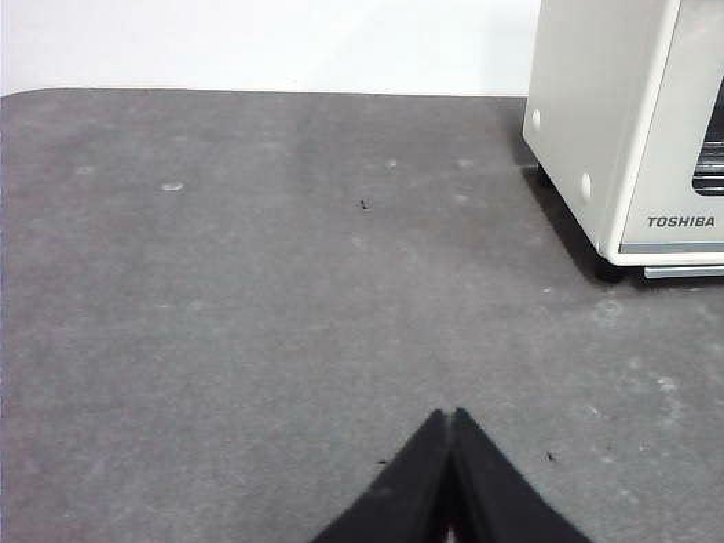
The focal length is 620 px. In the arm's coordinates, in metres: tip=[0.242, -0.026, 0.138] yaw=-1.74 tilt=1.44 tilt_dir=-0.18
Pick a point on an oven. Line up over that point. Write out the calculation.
Oven: pixel (688, 97)
Where the gripper would land: below the picture
Offset right in the picture ≈ 0.121 m
Offset up in the picture ≈ 0.230 m
Picture right, in the arm's axes = (cos(yaw), sin(yaw)) = (cos(-1.74), sin(-1.74)) = (-0.168, -0.986)
Picture up, in the arm's axes = (-sin(yaw), cos(yaw)) = (0.986, -0.168)
Move = offset right × picture right + offset up × picture up = 0.121 × (-0.168, -0.986) + 0.230 × (0.986, -0.168) = (0.206, -0.158) m
New position = tip + move = (0.242, -0.026) + (0.206, -0.158) = (0.448, -0.184) m
Distance to move = √(0.206² + (-0.158)²) = 0.260 m
Already lined up (within 0.02 m)? 0.260 ≥ 0.02, so no
